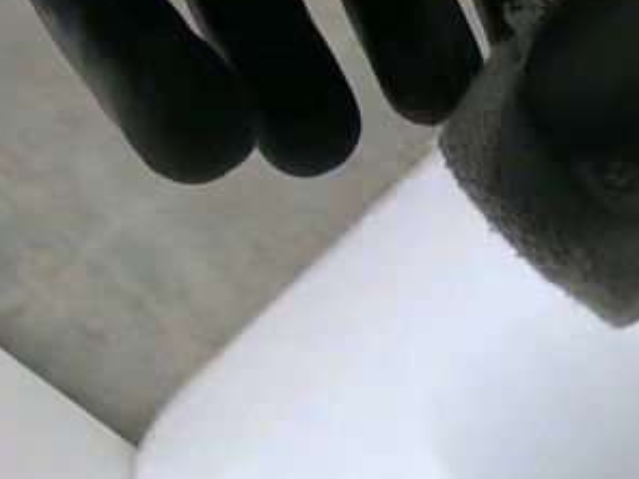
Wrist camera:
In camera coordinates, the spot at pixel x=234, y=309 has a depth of 28 inches.
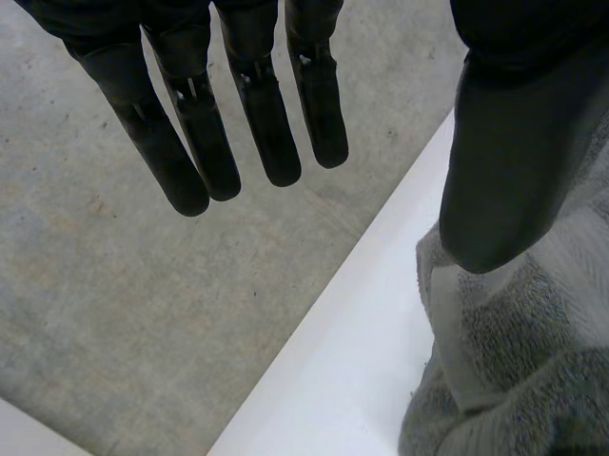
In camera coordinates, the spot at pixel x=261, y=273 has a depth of 27 inches.
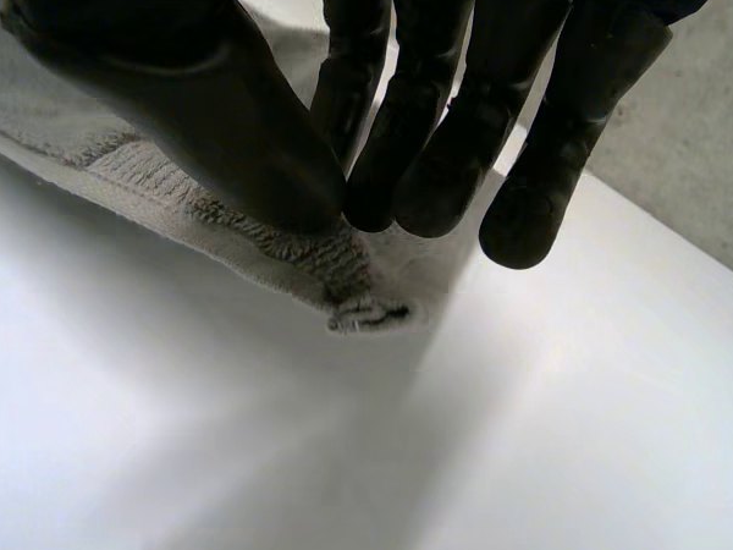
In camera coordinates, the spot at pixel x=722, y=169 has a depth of 21 inches.
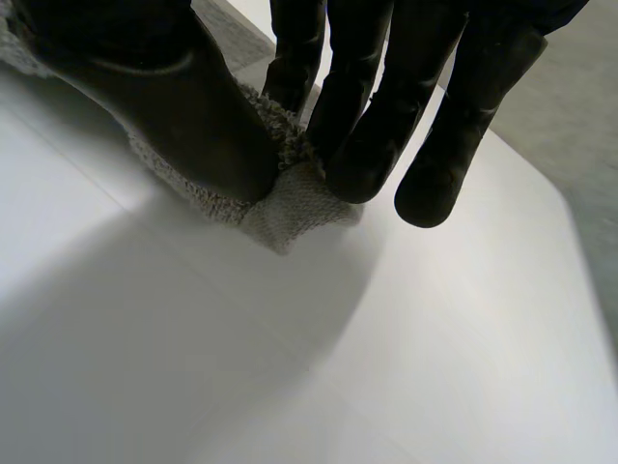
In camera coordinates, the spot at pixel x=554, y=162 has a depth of 22 inches.
